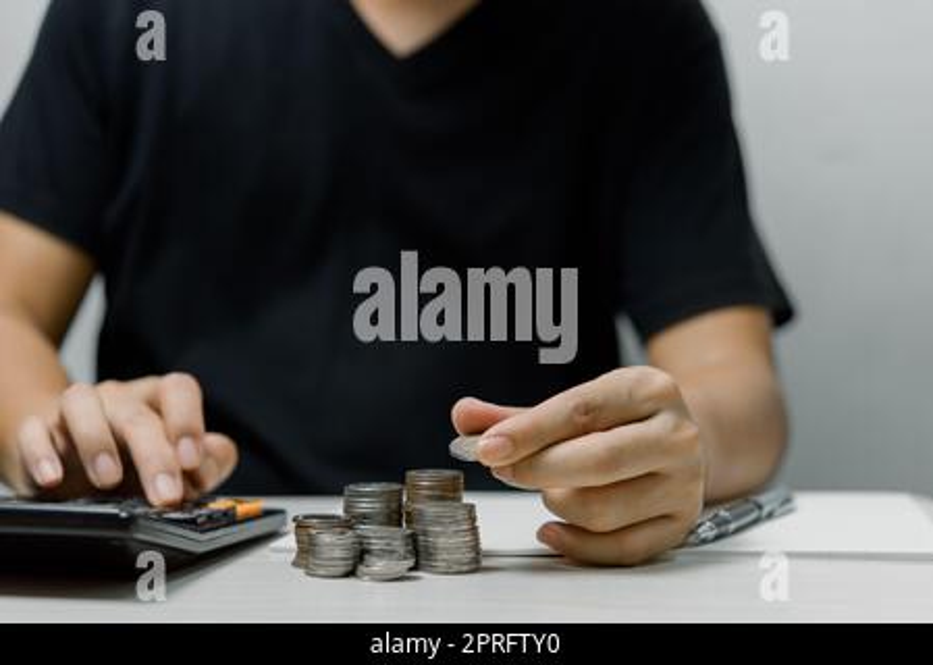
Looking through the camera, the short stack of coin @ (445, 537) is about 0.695 meters away.
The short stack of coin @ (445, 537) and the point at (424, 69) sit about 0.398 meters from each other.
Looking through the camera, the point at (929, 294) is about 0.985 meters away.
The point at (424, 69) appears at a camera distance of 1.022 meters.
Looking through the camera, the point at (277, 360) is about 0.994 meters away.
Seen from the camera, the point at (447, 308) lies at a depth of 0.968 meters.
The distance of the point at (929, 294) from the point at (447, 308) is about 0.263 meters.
